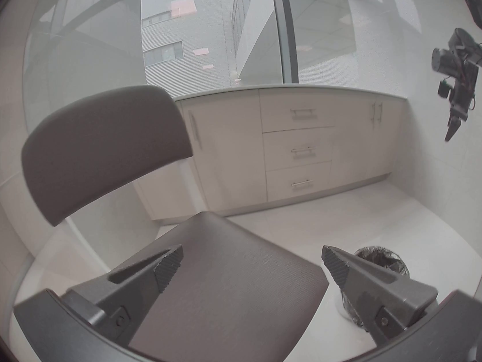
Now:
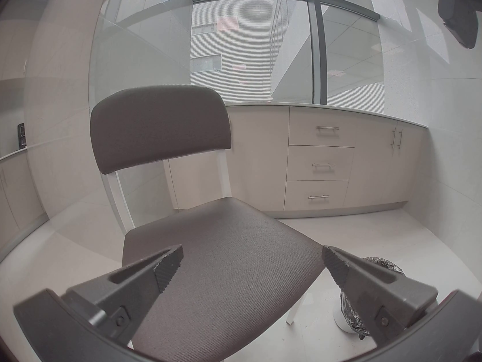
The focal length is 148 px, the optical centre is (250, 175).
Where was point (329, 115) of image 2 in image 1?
[302, 94]
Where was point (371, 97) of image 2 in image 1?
[344, 70]
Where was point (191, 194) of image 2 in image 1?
[166, 202]
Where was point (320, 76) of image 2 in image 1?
[290, 52]
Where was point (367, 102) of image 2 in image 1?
[340, 76]
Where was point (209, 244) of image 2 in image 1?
[189, 288]
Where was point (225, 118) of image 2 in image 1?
[181, 123]
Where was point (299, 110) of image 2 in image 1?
[270, 92]
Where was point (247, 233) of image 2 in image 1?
[230, 265]
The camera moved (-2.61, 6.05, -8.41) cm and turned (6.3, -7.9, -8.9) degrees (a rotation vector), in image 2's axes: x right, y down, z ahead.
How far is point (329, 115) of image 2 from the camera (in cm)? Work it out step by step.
Match in image 1: (302, 94)
Lens distortion: too large to triangulate
Depth by eye ≈ 76.9 cm
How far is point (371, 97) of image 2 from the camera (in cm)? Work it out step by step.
Match in image 1: (344, 70)
Lens distortion: too large to triangulate
Depth by eye ≈ 116.8 cm
